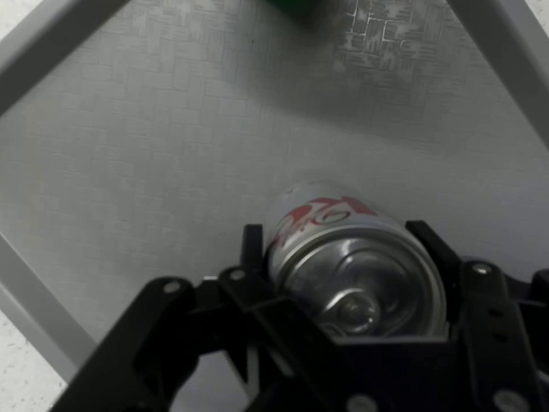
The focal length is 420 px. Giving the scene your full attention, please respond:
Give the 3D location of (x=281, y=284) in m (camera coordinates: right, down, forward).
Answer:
(0.002, 0.025, 0.133)

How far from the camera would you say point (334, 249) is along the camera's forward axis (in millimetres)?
132

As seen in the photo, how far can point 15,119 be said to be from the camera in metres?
0.226

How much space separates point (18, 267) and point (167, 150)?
0.355ft

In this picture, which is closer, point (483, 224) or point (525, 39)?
point (525, 39)

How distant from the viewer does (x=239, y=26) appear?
21.6 centimetres

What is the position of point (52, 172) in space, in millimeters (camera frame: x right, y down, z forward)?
(-124, -19, 230)

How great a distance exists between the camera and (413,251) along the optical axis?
13.5 centimetres

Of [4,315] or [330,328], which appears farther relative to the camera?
[4,315]

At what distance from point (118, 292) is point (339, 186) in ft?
0.462

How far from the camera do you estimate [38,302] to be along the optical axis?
23.1cm

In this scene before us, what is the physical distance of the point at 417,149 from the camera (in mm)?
226

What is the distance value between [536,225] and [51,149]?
0.268m

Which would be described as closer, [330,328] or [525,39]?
[330,328]

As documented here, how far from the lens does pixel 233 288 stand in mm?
117

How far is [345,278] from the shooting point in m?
0.133
